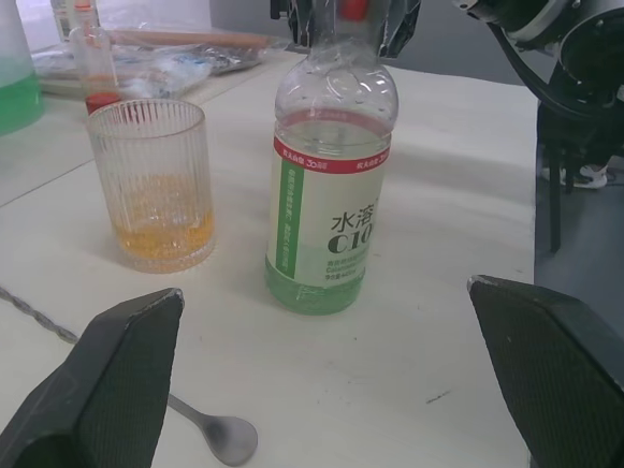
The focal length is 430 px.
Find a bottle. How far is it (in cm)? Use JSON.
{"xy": [336, 101], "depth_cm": 18.4}
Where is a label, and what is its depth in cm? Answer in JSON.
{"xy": [324, 199], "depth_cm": 20.3}
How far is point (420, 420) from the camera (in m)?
0.198
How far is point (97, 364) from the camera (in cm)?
6.4
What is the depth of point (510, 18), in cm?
29.5
